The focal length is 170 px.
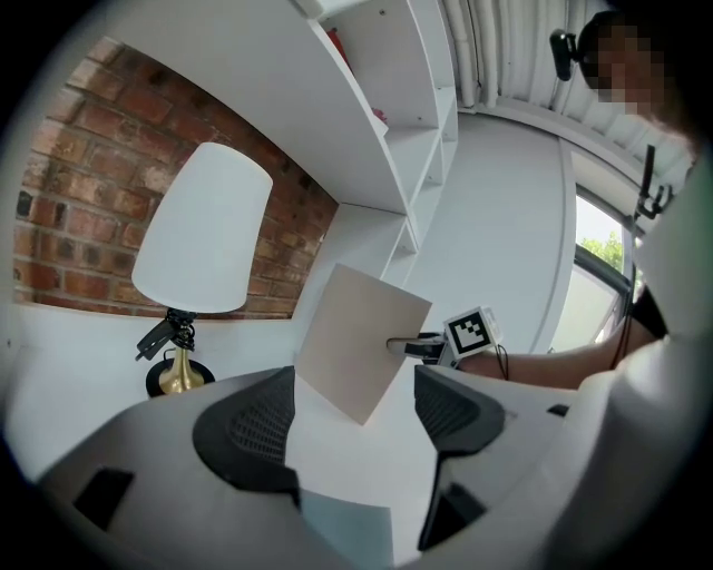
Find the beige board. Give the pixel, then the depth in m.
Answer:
(359, 350), 0.348 m

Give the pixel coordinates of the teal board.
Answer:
(347,536)

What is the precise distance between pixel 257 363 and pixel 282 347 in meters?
0.096

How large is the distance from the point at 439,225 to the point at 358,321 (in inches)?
35.42

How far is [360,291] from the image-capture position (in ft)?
1.193

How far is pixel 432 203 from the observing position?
0.643 m

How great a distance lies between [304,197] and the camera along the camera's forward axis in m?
0.483

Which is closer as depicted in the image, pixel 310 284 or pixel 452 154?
pixel 310 284

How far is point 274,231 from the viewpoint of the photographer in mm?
450

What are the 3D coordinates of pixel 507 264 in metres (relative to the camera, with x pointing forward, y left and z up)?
(0.748, -0.847, 0.114)

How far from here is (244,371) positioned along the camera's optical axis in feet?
1.079

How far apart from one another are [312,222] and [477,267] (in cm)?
88.3

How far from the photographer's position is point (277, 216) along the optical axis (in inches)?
17.21

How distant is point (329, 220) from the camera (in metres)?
0.613

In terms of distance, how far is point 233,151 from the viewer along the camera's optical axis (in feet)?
0.408

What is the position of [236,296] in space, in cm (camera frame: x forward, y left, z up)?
(18.2, 14.6, -1.5)

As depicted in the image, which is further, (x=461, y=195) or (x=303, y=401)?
(x=461, y=195)

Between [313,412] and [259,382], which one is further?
[313,412]

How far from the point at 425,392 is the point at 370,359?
11.01 inches
